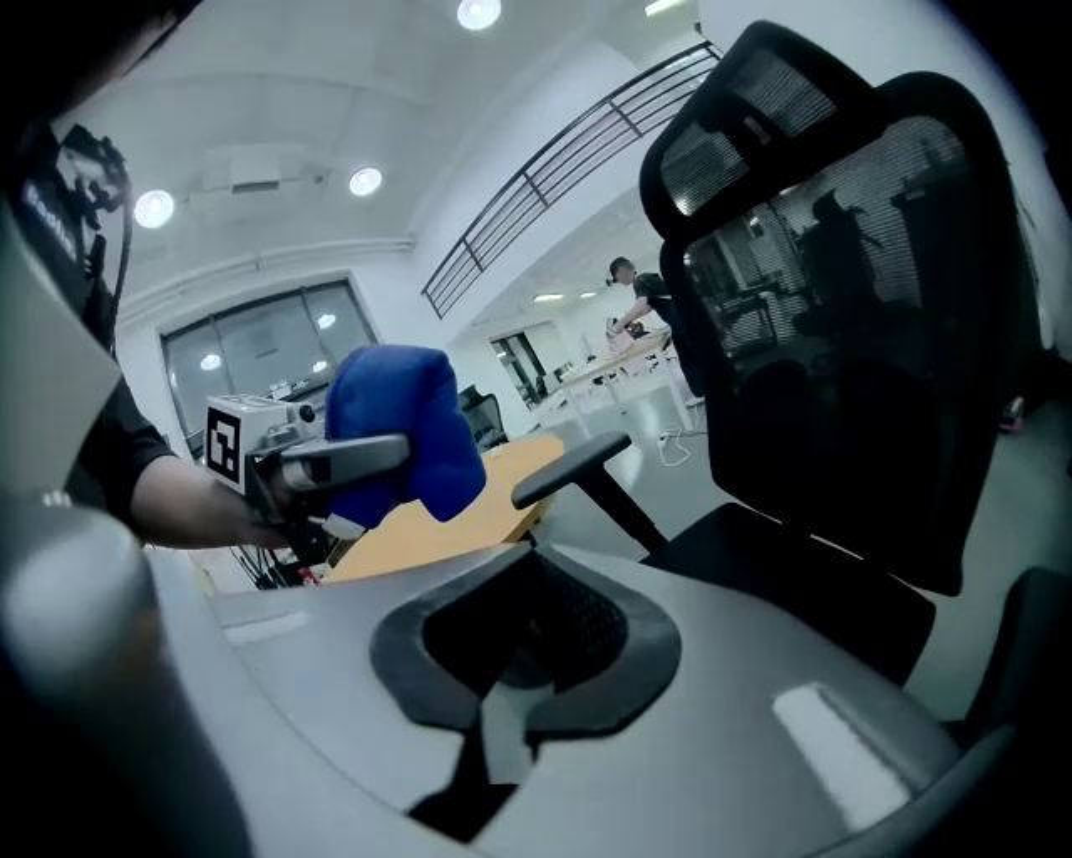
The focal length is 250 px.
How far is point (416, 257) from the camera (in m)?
4.548
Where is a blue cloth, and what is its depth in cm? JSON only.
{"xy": [386, 389], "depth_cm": 16.6}
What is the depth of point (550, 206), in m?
2.847
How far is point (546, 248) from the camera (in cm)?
315.6
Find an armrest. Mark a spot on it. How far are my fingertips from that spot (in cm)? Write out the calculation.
Where the fingertips would meet: at (521, 537), depth ~ 10.7 cm
Armrest: at (587, 456), depth ~ 44.0 cm
Forward = object depth - fingertip depth = 44.0 - 10.7 = 33.3 cm
Right of the fingertips ~ 9.6 cm
Down from the fingertips ~ 1.5 cm
Total distance = sqrt(forward**2 + right**2 + down**2) = sqrt(33.3**2 + 9.6**2 + 1.5**2) = 34.7 cm
